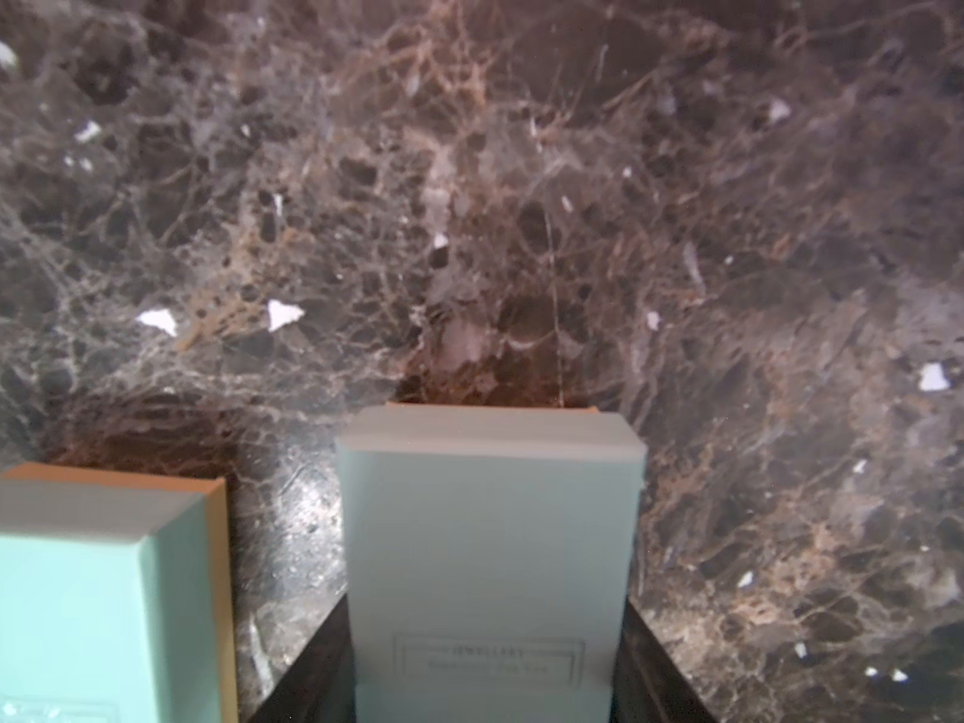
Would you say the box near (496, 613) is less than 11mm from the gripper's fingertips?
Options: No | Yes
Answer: No
